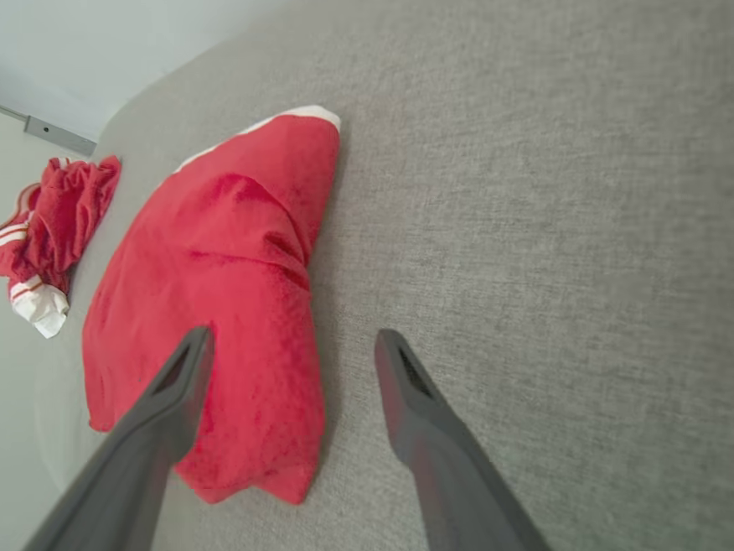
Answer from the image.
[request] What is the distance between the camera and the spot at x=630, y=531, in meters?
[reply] I'd say 0.11 m.
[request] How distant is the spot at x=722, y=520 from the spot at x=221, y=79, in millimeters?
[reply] Best guess: 346 mm.
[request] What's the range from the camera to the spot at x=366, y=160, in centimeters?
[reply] About 18 cm from the camera.
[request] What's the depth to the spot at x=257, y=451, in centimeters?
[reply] Roughly 14 cm from the viewpoint.
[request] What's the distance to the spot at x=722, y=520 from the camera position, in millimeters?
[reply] That's 97 mm.
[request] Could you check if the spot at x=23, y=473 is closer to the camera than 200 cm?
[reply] Yes.
